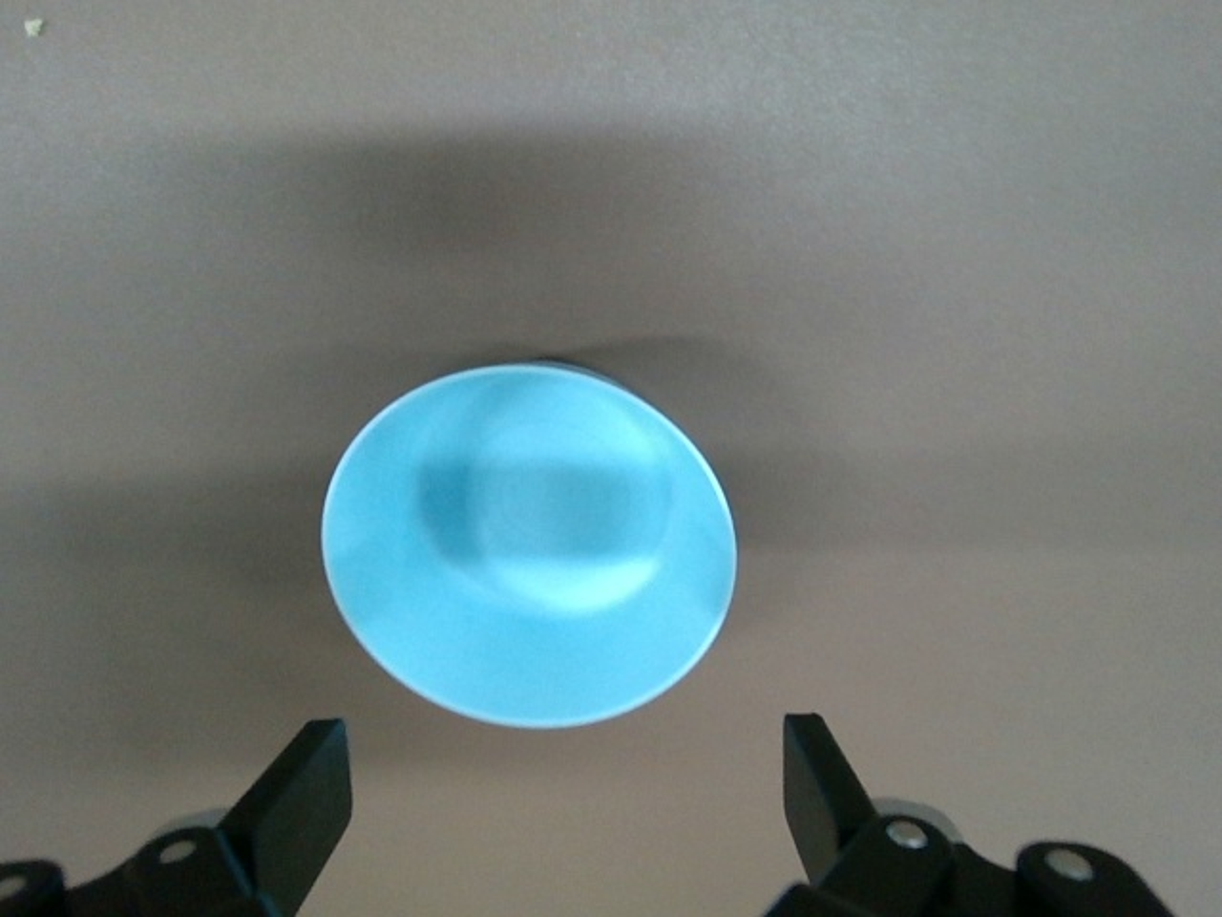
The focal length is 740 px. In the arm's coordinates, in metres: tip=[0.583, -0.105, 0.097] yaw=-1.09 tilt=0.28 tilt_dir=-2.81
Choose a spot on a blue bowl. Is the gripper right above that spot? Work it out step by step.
Blue bowl: pixel (531, 545)
Spot straight below the gripper: (593, 528)
Error right in the picture ≈ -0.022 m
Error up in the picture ≈ -0.007 m
Picture right, in the arm's axes = (cos(yaw), sin(yaw)) = (cos(-1.09), sin(-1.09)) = (0.462, -0.887)
Picture up, in the arm's axes = (-sin(yaw), cos(yaw)) = (0.887, 0.462)
Move = error right * picture right + error up * picture up = -0.022 * (0.462, -0.887) + (-0.007) * (0.887, 0.462) = (-0.016, 0.016) m
New position = tip + move = (0.583, -0.105) + (-0.016, 0.016) = (0.567, -0.089) m
Length of the move = sqrt((-0.016)^2 + 0.016^2) = 0.023 m
Lined up (within 0.02 m)? 0.023 >= 0.02, so no
